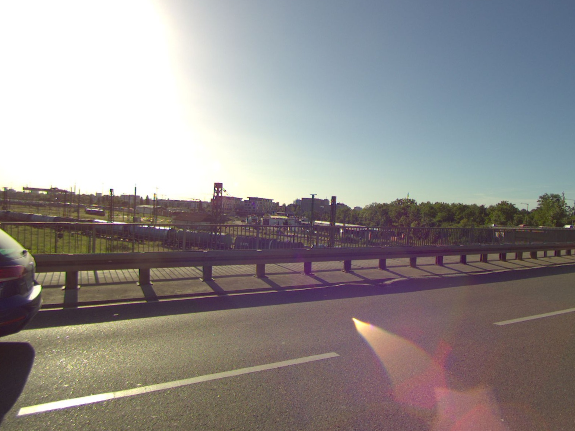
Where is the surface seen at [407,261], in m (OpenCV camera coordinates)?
(3.69, 1.36, 11.47)

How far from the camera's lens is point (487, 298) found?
731 cm

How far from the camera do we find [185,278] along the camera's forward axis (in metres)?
7.75

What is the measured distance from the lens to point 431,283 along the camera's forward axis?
8951 millimetres

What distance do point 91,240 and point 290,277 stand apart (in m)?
5.13

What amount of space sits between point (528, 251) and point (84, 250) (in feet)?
57.4

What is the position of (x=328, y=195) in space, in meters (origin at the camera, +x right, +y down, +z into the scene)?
(4.02, -1.87, 36.70)

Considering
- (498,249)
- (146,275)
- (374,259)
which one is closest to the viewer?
(146,275)

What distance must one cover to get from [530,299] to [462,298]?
1.26 metres

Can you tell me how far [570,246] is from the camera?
1954cm

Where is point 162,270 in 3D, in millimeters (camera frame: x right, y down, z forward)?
(-2884, 1213, 8285)

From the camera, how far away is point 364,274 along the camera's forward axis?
373 inches

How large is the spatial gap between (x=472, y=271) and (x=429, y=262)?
121 cm

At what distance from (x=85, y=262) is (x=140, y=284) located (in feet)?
11.0

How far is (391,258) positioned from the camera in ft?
40.1

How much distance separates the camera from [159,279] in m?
7.55

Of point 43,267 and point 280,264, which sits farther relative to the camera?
point 280,264

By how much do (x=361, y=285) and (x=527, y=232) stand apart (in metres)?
19.2

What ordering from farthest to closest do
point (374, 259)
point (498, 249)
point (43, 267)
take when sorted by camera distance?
point (498, 249) > point (374, 259) > point (43, 267)

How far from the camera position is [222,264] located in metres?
9.51

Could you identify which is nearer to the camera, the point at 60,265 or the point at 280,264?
the point at 60,265

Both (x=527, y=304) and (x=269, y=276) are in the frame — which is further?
(x=269, y=276)

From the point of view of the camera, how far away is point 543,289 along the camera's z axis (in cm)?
841
